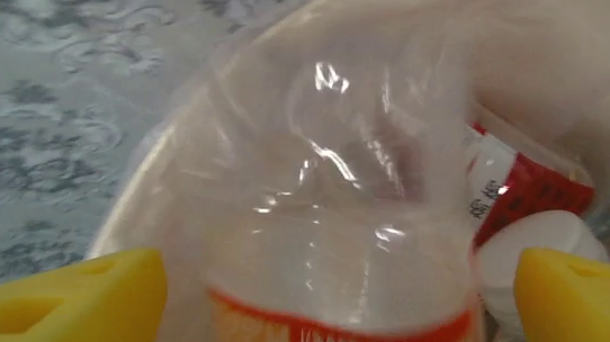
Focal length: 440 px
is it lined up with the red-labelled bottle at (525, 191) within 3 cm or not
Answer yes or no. no
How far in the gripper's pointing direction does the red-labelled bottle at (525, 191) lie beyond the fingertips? 2.4 in
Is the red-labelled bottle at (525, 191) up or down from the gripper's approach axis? down
